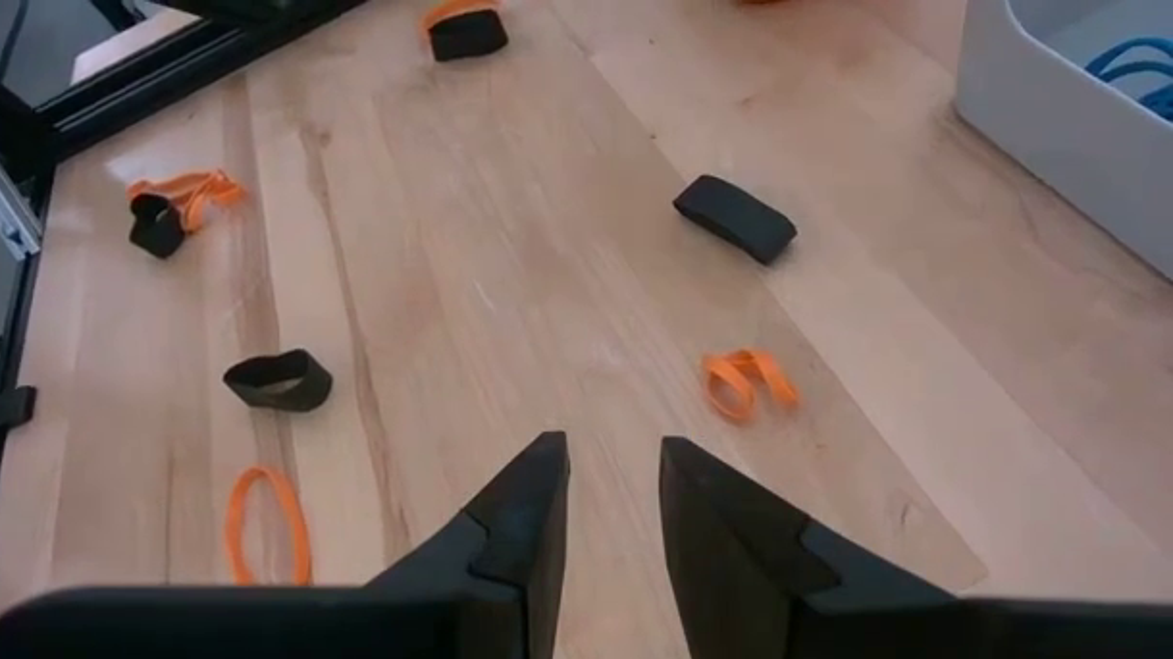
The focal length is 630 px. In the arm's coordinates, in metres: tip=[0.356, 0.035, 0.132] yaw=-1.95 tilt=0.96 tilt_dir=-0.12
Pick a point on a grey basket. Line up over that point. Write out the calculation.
Grey basket: at (1071, 126)
Where the gripper would land: (723, 598)
Offset right in the image ≈ 0.153 m
Offset up in the image ≈ 0.154 m
Image right, in the arm's axes = (cos(yaw), sin(yaw)) = (cos(-1.95), sin(-1.95)) = (-0.370, -0.929)
Image up, in the arm's axes = (-sin(yaw), cos(yaw)) = (0.929, -0.370)
Move = offset right × image right + offset up × image up = 0.153 × (-0.370, -0.929) + 0.154 × (0.929, -0.370) = (0.086, -0.199) m
Goal = tip + move = (0.356, 0.035) + (0.086, -0.199) = (0.442, -0.164) m
Length of the move = √(0.086² + (-0.199)²) = 0.217 m
Lined up before the move (within 0.02 m)? 0.217 ≥ 0.02, so no
